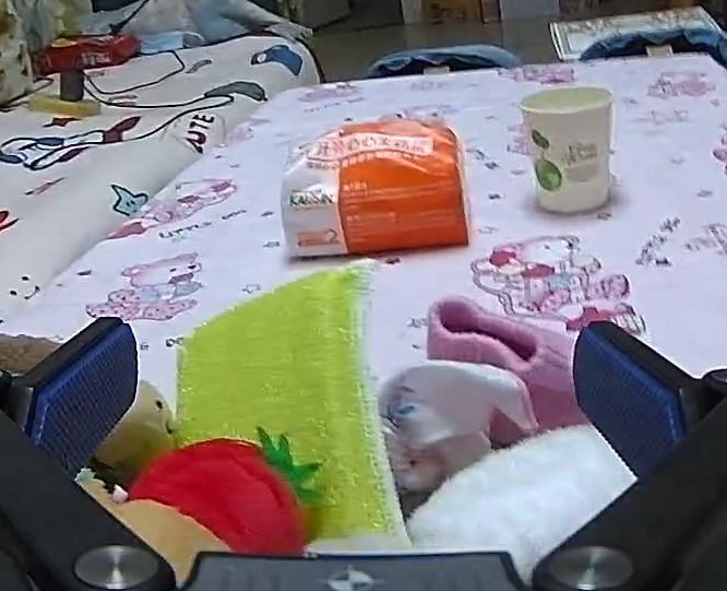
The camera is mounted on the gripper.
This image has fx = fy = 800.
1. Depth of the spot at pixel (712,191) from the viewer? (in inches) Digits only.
19.9
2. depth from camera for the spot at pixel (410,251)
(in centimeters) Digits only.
49.9
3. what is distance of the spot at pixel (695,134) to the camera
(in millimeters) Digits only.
616
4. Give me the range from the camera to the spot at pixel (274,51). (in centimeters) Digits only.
175.6
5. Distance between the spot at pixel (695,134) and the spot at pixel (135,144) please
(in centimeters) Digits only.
85.4
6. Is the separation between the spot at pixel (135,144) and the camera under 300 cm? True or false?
true
